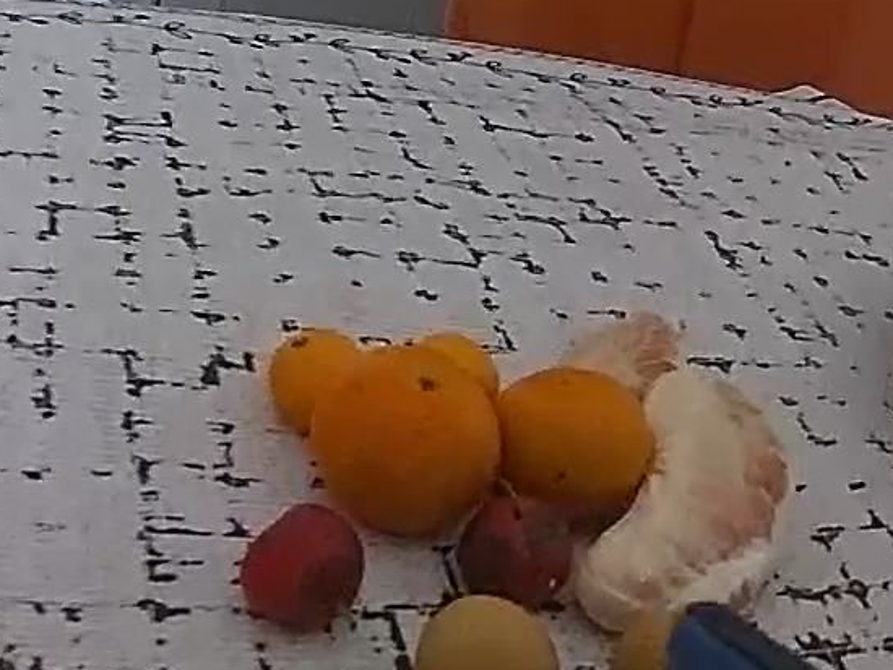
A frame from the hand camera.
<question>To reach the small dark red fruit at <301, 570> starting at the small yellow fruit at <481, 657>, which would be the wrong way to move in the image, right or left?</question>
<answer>right</answer>
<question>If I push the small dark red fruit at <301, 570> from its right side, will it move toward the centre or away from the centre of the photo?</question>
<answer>away from the centre</answer>
